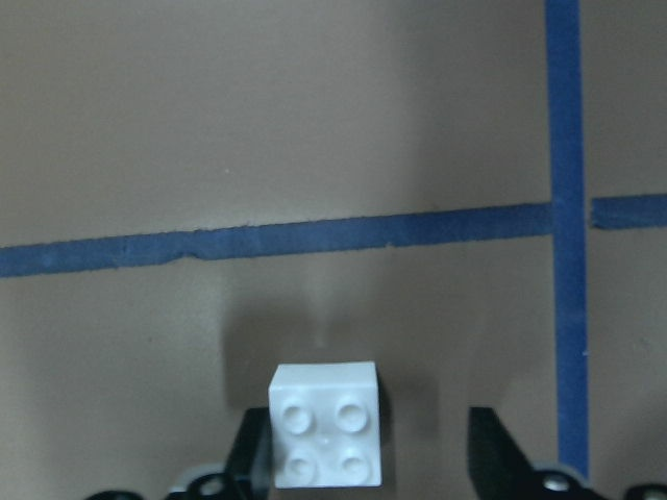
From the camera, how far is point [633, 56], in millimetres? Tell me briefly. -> Depth: 152 mm.
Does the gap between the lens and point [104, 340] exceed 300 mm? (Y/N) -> N
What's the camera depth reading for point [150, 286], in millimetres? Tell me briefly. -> 169 mm.
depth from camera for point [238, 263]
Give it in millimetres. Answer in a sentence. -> It's roughly 167 mm from the lens.
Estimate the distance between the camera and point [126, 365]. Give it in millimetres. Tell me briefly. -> About 173 mm.
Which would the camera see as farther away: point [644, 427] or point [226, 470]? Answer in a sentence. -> Point [644, 427] sits farther back.
